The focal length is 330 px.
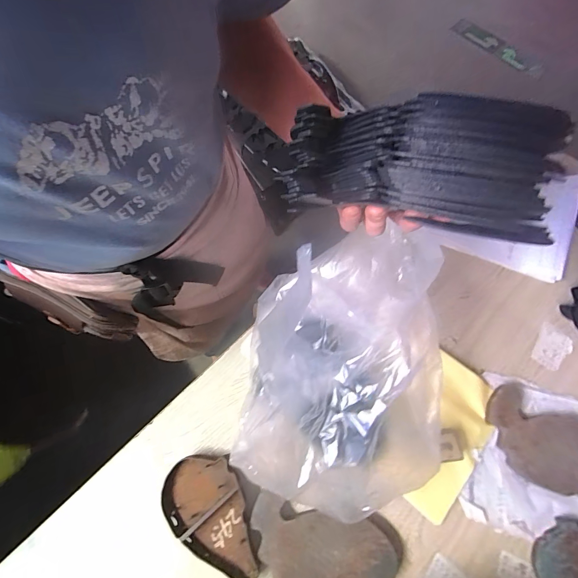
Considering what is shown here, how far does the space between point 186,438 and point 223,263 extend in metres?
0.264

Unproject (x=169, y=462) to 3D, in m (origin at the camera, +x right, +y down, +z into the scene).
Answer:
(-0.176, 0.250, 0.482)

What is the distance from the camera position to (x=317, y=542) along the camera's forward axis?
0.438 metres

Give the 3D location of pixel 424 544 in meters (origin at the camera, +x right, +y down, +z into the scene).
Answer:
(0.177, 0.336, 0.465)

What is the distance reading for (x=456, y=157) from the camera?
8.35 inches

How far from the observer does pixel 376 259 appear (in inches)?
15.01

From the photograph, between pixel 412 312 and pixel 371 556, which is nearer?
pixel 412 312

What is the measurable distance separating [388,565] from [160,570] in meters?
0.296

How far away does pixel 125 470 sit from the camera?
0.476 meters

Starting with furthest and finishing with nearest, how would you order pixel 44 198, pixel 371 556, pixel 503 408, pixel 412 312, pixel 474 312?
pixel 474 312 → pixel 503 408 → pixel 371 556 → pixel 412 312 → pixel 44 198

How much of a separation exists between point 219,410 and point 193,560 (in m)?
0.186

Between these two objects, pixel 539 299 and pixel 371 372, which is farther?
pixel 539 299

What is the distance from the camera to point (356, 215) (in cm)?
29.2

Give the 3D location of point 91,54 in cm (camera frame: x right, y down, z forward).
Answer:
(-10.7, -12.7, 16.4)

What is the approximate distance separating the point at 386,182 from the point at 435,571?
1.652 ft

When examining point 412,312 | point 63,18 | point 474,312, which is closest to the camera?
point 63,18

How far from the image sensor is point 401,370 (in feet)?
0.941

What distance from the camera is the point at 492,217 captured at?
0.205 metres

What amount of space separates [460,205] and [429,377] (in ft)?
0.684

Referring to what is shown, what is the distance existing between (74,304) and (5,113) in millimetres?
271

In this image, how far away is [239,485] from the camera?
1.462 feet

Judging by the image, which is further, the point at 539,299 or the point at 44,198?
the point at 539,299

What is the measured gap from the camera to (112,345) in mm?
1063
